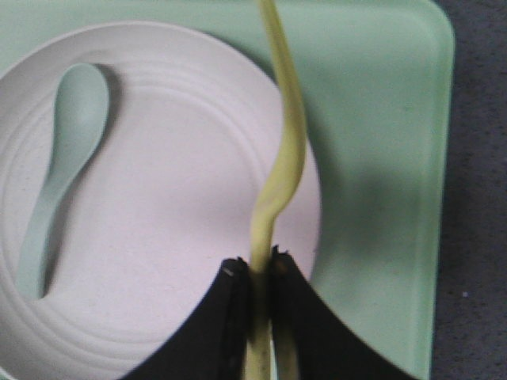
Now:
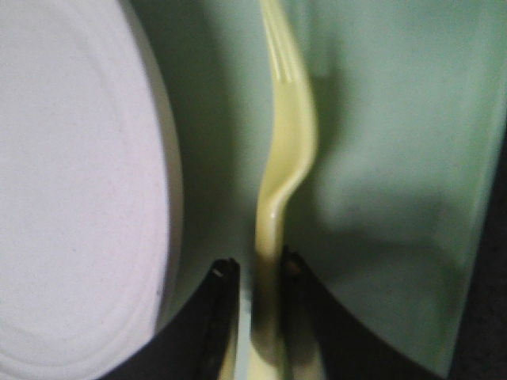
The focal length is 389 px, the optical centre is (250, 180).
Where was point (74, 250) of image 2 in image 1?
[210, 258]
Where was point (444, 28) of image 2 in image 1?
[414, 131]
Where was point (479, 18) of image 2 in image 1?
[426, 128]
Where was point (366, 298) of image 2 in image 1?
[395, 251]
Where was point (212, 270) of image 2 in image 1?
on the gripper
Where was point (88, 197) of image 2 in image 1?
[224, 221]
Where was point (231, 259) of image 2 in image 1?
on the gripper
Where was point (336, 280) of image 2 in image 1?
[380, 245]
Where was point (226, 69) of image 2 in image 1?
[317, 146]
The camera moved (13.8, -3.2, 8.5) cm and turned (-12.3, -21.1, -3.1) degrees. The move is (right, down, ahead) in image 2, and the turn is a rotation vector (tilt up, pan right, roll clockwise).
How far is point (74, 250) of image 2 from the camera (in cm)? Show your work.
In image 1: (210, 258)
Lens distortion: small
Corrected for the turn = (210, 258) rotated by (12.3, 21.1, 3.1) degrees = (354, 175)
Disparity in x = 354 − 74 = 280 px
Pixels from centre = 354 − 250 = 104 px
Depth = (focal length × move right − pixels from centre × move ahead) / disparity = (389 × 13.8 − 104 × 8.5) / 280 = (5368.2 − 884) / 280 = 4484.2 / 280 = 16.0 cm
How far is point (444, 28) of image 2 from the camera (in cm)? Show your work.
In image 1: (414, 131)
Lens distortion: small
Corrected for the turn = (414, 131) rotated by (12.3, 21.1, 3.1) degrees = (651, 30)
Disparity in x = 651 − 444 = 207 px
Pixels from centre = 651 − 250 = 401 px
Depth = (focal length × move right − pixels from centre × move ahead) / disparity = (389 × 13.8 − 401 × 8.5) / 207 = (5368.2 − 3408.5) / 207 = 1959.7 / 207 = 9.5 cm
